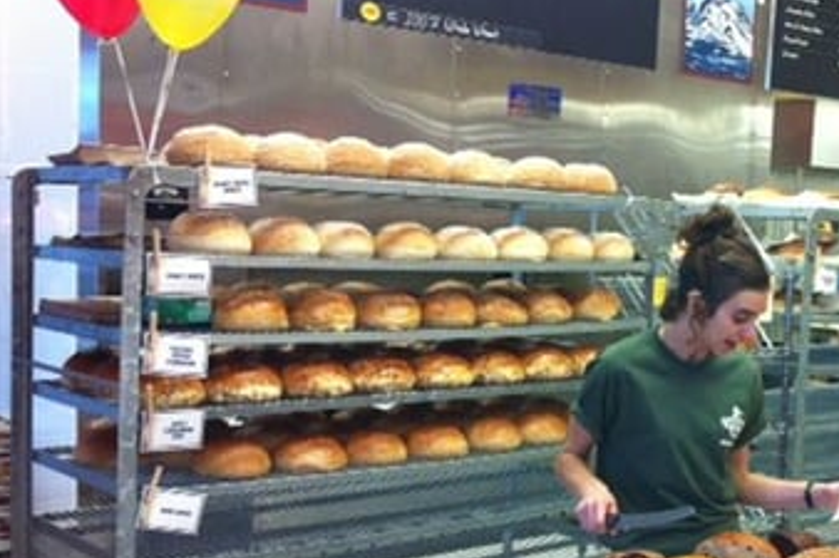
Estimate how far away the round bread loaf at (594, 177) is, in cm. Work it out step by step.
Opposite edges: (562, 177), (618, 181)
Real size ≈ 18.2 cm
Size in the image = √((618 − 562)² + (181 − 177)²) = 56 px
Focal length ≈ 1250 px
Depth = focal length × real size / size in the image = 1250 × 18.2 / 56 = 406.2 cm
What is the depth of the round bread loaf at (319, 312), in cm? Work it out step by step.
Opposite edges: (289, 309), (356, 309)
Real size ≈ 18.7 cm
Size in the image = 356 − 289 = 67 px
Depth = focal length × real size / size in the image = 1250 × 18.7 / 67 = 348.9 cm
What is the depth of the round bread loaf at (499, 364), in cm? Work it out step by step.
Opposite edges: (473, 366), (524, 366)
Real size ≈ 15.8 cm
Size in the image = 524 − 473 = 51 px
Depth = focal length × real size / size in the image = 1250 × 15.8 / 51 = 387.3 cm
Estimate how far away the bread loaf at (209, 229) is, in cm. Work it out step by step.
Opposite edges: (167, 232), (251, 236)
Real size ≈ 21.7 cm
Size in the image = √((251 − 167)² + (236 − 232)²) = 84 px
Depth = focal length × real size / size in the image = 1250 × 21.7 / 84 = 322.9 cm
